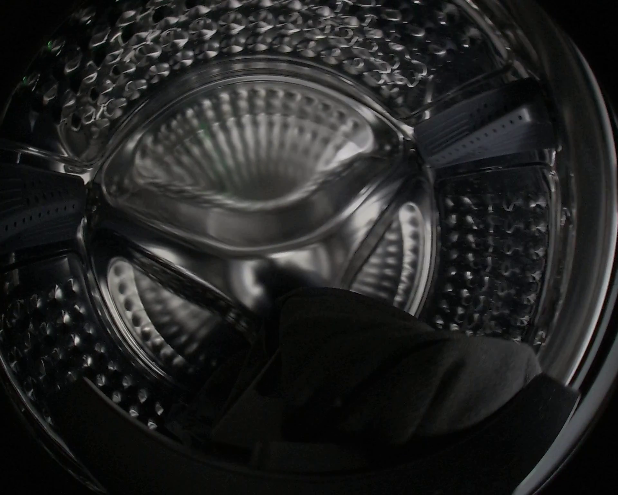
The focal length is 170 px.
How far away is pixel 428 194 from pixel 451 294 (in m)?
0.160

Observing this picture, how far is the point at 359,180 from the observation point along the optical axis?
16.8 centimetres

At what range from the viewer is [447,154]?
0.449 ft

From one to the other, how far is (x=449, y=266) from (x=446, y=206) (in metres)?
0.094

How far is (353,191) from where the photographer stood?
0.538ft

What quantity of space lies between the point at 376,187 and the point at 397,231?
7.2 centimetres

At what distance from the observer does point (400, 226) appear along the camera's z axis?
0.212 metres

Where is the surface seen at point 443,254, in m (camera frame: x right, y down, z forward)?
(0.219, 0.012, 0.226)

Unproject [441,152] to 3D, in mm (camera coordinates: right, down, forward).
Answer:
(152, -108, 143)

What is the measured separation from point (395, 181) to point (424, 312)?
218mm

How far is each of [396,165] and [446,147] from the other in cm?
6.8

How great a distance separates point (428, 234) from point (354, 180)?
16.4 centimetres

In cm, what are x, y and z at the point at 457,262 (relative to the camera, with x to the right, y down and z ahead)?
(22.9, 2.3, 20.1)

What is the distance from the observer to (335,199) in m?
0.157

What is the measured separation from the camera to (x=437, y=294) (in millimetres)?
228

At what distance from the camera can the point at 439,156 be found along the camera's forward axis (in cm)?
14.9

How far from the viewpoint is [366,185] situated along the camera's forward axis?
0.169m

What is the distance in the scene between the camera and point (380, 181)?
0.177 meters
